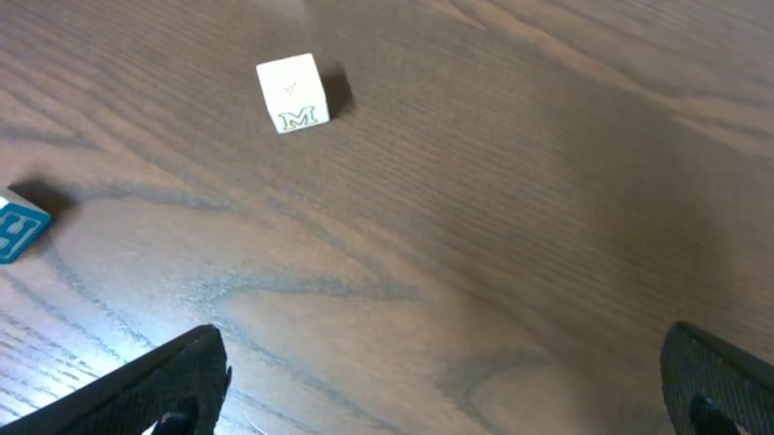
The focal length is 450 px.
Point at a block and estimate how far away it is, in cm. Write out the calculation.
Pixel: (289, 77)
Opposite edges: (284, 59), (303, 126)
Size in pixels = sqrt((303 - 284)^2 + (126 - 59)^2) = 70 px
True size ≈ 3.7 cm
Depth = focal length * true size / size in pixels = 450 * 3.7 / 70 = 23.8 cm
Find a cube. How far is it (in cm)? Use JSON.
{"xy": [25, 218], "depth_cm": 21.4}
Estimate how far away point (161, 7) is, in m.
0.271
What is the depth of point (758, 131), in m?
0.311
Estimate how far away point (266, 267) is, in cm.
23.7
